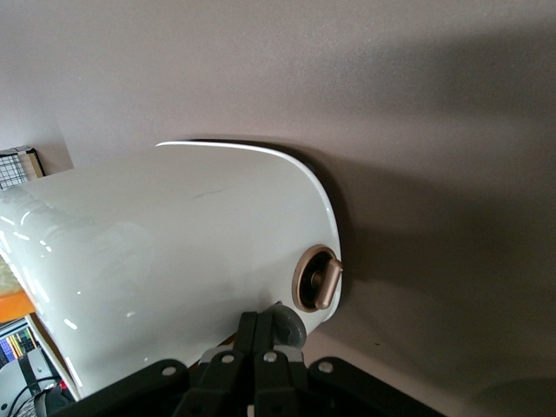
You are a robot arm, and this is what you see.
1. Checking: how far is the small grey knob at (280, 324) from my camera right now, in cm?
about 15.9 centimeters
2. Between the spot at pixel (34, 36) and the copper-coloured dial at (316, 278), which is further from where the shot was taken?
the spot at pixel (34, 36)
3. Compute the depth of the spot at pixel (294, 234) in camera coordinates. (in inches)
about 7.2 inches
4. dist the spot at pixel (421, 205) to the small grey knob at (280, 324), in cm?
about 9.9 centimeters
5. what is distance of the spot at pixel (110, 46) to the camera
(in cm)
about 35.4 centimeters
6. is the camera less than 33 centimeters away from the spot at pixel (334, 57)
yes
